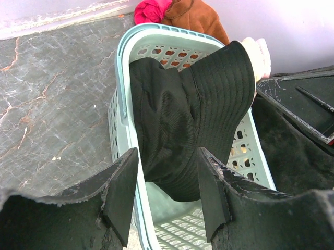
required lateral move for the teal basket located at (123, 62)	Left
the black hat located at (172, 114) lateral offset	0.2 in to the right
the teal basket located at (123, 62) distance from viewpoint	8.7 in
